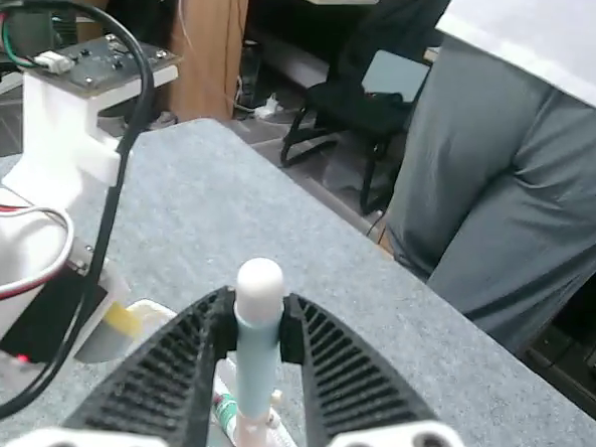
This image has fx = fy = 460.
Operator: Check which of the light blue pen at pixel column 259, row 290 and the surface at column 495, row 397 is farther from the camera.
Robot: the surface at column 495, row 397
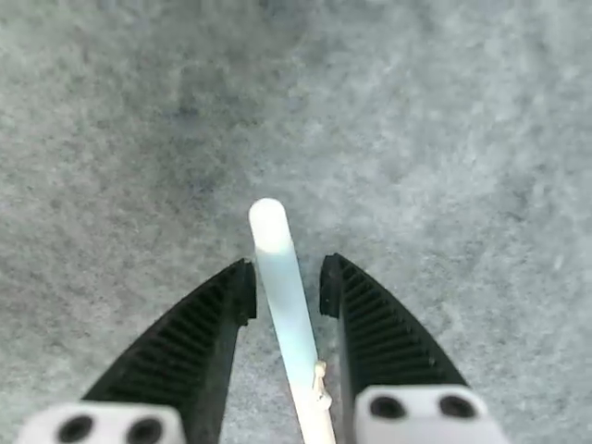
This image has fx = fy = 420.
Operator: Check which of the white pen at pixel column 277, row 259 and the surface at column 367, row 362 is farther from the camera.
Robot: the white pen at pixel column 277, row 259
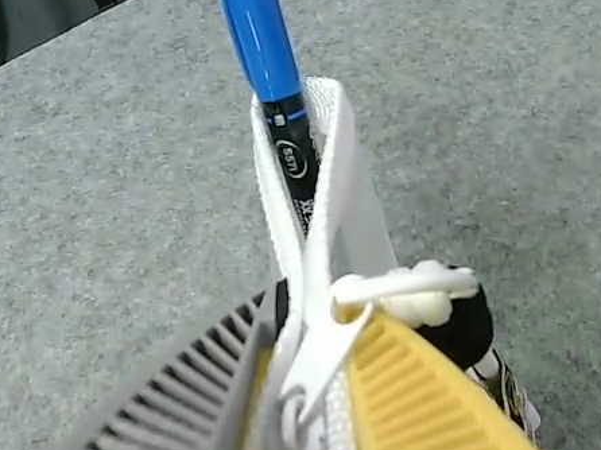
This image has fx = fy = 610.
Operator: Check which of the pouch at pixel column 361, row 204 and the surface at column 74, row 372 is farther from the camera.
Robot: the surface at column 74, row 372
